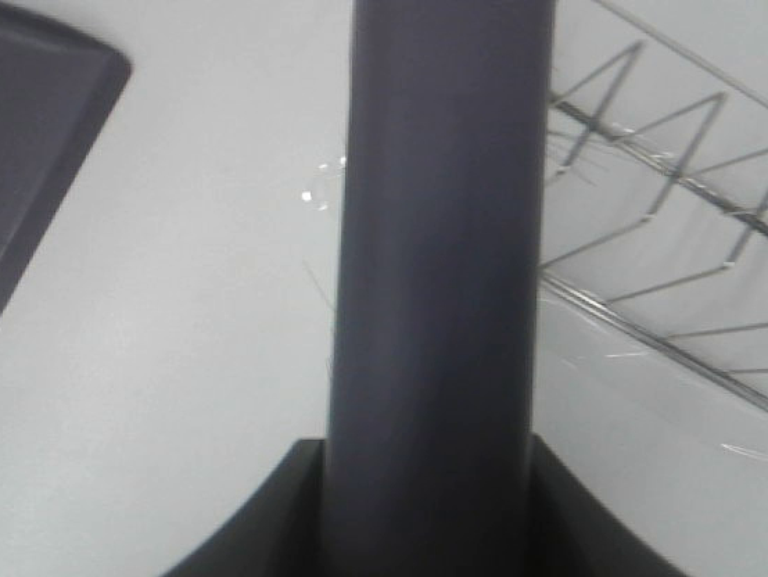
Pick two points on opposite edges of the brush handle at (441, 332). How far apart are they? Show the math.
True size ~ 2.7 cm
Edge pixels: (336, 327), (534, 337)
Apparent size = sqrt((534 - 336)**2 + (337 - 327)**2) = 198 px
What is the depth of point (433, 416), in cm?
8.5
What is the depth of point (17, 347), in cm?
29.6
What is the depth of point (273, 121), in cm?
31.7
